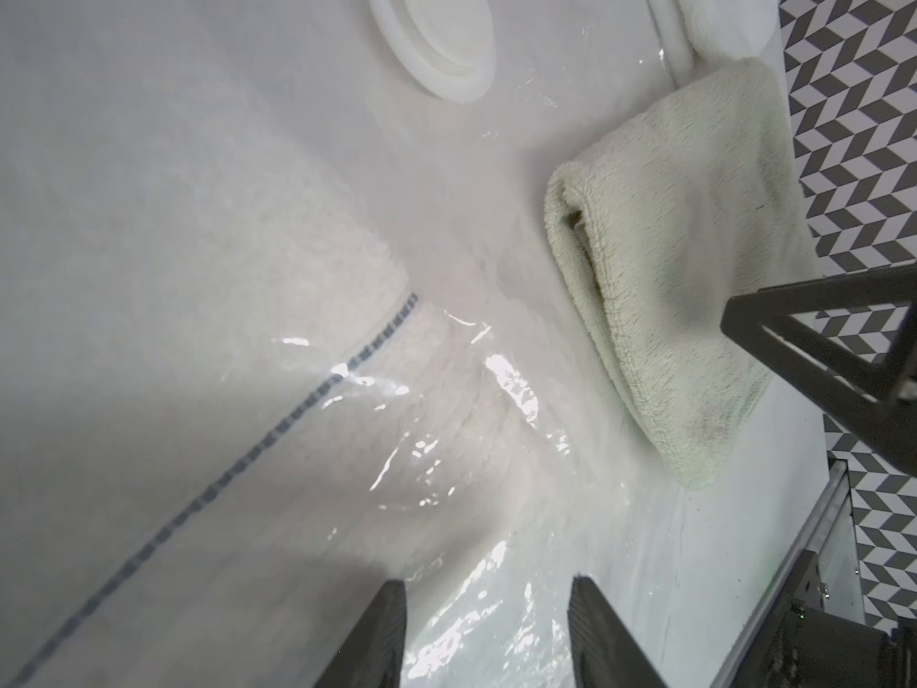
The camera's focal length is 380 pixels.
From the hand camera's perspective, the white towel at (243,286) is offset from the gripper centerline by 6 cm up.
The camera's distance to the white towel at (243,286) comes out to 8 cm.
In the photo, the white towel at (243,286) is found to the left of the gripper.
